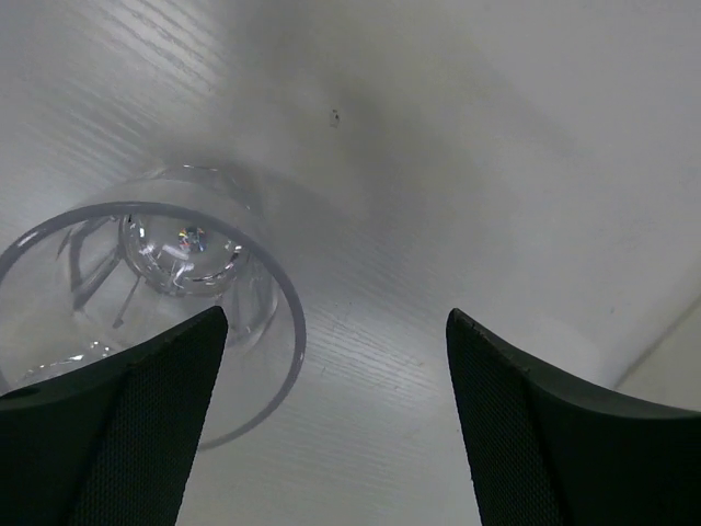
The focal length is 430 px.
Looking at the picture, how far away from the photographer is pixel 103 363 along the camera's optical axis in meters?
0.10

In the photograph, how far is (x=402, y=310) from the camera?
23.9 centimetres

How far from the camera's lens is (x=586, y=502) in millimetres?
64

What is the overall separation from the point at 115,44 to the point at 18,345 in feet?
0.48

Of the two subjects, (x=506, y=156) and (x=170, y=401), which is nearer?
(x=170, y=401)

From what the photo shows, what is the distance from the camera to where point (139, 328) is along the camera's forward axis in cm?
21.1

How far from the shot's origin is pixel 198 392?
0.12 metres

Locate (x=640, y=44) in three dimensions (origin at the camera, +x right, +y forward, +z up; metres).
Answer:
(0.137, 0.202, 0.105)

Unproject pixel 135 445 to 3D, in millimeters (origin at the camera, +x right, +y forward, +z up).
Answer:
(-44, 88, -37)

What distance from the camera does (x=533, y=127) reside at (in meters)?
0.21

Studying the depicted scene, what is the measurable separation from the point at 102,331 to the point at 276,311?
8.4cm

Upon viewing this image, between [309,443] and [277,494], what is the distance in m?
0.05

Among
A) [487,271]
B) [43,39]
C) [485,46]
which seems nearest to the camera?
[43,39]

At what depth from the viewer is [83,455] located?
71 mm

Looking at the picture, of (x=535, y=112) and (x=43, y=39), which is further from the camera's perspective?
(x=535, y=112)

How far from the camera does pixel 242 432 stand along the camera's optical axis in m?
0.25

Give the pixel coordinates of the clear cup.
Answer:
[180,248]

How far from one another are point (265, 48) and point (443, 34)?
7.5cm
